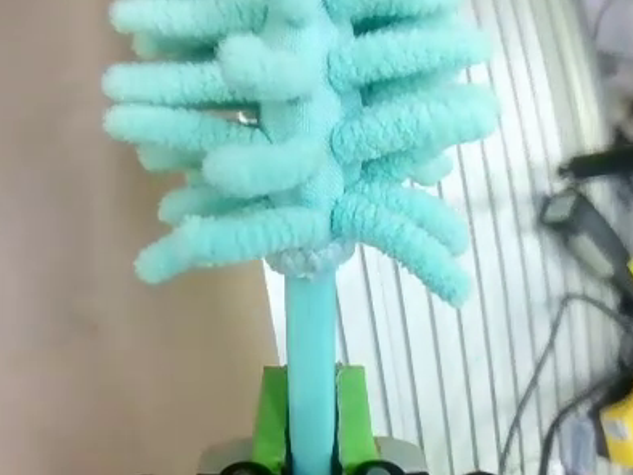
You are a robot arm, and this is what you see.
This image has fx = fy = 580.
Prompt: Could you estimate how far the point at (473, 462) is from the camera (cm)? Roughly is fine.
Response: 50 cm.

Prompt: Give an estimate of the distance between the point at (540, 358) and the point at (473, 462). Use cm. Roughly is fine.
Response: 13 cm.

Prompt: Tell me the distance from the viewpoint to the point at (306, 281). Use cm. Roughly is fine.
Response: 11 cm.

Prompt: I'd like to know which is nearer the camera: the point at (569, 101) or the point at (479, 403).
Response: The point at (479, 403).

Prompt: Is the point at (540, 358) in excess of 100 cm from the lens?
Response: Nope.

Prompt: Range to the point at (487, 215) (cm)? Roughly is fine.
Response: 53 cm.

